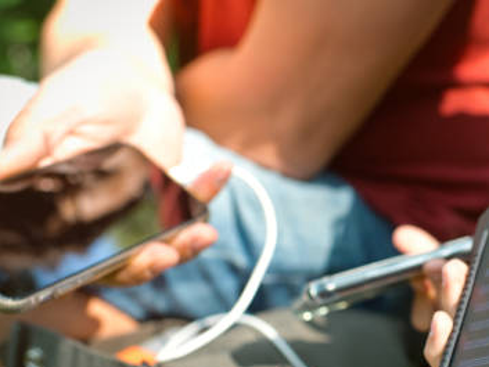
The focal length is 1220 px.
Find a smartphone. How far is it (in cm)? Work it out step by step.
Location: (370, 279)
Endpoints: (294, 308), (471, 241)
Span in the image = sqrt((471 - 294)^2 + (308 - 241)^2) = 189 px
Actual span: about 9.7 cm
Distance = focal length * actual span / span in the image = 1220 * 9.7 / 189 = 62.6 cm
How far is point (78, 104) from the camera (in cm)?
63.0
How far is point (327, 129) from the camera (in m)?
0.762
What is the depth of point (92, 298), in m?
0.731
